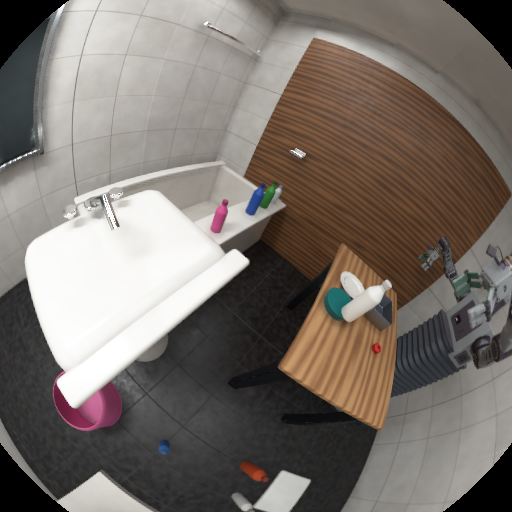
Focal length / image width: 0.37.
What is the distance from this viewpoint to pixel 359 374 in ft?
1.943

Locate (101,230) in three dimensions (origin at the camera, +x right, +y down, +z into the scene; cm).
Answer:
(-48.5, -8.0, 45.9)

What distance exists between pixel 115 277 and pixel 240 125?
6.469 ft

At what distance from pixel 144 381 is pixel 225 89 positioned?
2.463 m

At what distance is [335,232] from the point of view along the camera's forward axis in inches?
66.32

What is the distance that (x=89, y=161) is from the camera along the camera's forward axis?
34.16 inches

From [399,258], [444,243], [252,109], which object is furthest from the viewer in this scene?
[252,109]

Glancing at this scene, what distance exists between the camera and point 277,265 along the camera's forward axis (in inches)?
80.29

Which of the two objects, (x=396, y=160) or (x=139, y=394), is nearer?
(x=139, y=394)

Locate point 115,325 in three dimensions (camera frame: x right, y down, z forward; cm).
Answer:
(-32.3, 16.0, 33.6)

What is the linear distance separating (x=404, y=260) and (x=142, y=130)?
248.7cm

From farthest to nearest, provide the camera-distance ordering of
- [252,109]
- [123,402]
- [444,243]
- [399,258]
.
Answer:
[252,109]
[399,258]
[444,243]
[123,402]

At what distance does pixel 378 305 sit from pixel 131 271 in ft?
3.926

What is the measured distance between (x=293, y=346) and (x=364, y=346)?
0.393 m

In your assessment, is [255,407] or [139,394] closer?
[139,394]

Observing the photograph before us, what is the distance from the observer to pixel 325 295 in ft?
2.660

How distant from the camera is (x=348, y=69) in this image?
2.910 feet

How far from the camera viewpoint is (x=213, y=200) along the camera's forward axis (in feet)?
7.241

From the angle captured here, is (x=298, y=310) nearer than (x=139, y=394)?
No

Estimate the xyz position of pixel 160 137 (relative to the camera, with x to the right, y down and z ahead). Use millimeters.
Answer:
(-811, -1006, 1263)

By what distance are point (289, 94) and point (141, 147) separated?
1359 mm

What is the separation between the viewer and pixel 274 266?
201.1cm

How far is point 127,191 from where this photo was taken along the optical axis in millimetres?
1164
